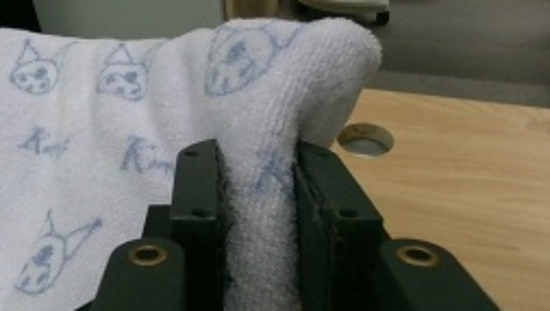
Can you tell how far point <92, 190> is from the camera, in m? 0.12 meters
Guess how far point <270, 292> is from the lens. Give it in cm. 9 centimeters
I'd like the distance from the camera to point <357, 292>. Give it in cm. 8 centimeters
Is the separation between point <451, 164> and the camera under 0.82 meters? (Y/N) Y
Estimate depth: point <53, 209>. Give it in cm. 11 centimeters
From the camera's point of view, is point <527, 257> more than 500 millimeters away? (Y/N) N
